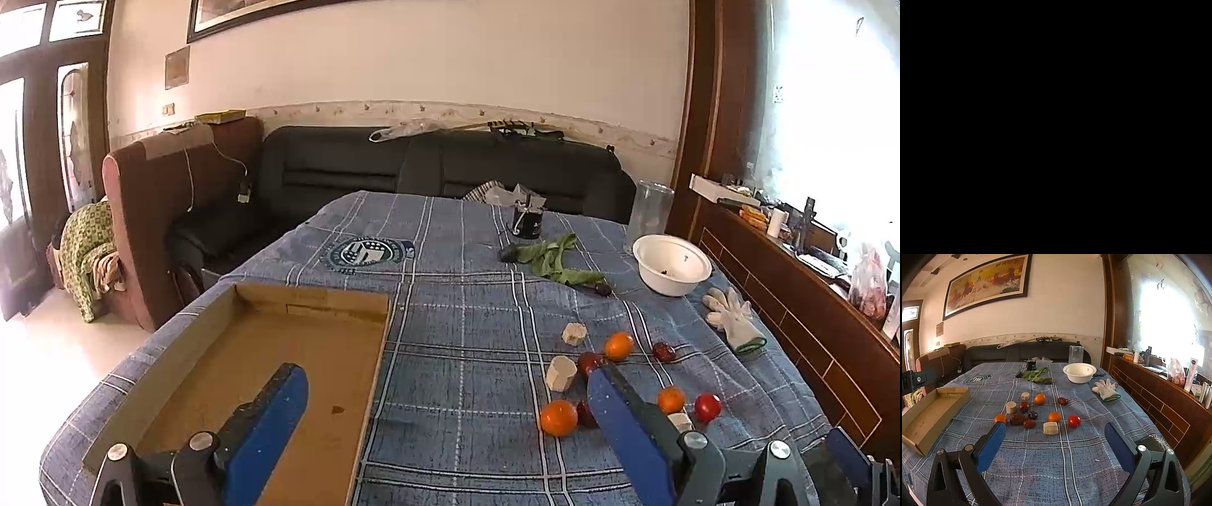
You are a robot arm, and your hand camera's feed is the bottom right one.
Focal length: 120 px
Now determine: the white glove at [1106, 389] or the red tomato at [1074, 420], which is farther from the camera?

The white glove

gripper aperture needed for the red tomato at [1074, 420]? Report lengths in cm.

3.1 centimetres

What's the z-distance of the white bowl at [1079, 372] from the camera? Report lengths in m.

0.571 metres

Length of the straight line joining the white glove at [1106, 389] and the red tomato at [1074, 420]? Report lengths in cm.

21.8 centimetres

